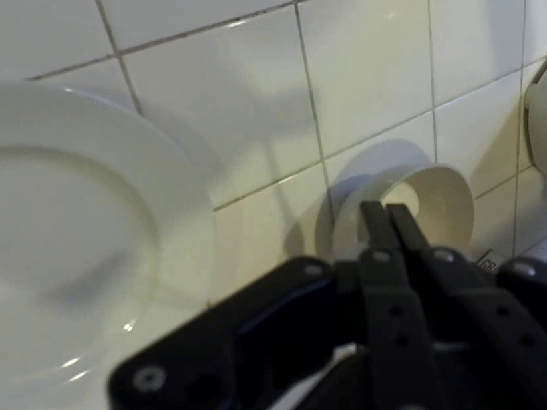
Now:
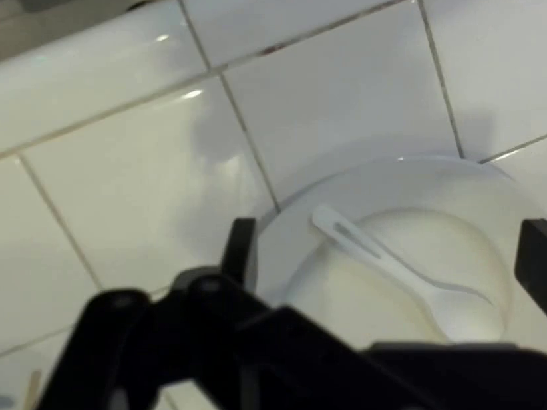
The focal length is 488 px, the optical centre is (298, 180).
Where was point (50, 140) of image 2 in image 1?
out of view
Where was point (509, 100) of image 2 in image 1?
out of view
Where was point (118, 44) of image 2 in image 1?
out of view
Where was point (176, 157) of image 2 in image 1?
out of view
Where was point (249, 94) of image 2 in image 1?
out of view
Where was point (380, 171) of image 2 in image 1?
[2, 43]
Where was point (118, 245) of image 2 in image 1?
out of view
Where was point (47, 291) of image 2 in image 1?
out of view
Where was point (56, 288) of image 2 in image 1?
out of view
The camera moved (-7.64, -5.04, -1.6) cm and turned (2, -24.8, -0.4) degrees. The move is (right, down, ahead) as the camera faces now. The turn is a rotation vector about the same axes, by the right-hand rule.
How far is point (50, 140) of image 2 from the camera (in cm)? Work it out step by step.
In image 1: out of view, so can't triangulate
Depth ≈ 25.0 cm
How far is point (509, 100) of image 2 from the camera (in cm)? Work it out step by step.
In image 1: out of view, so can't triangulate
Depth ≈ 28.1 cm
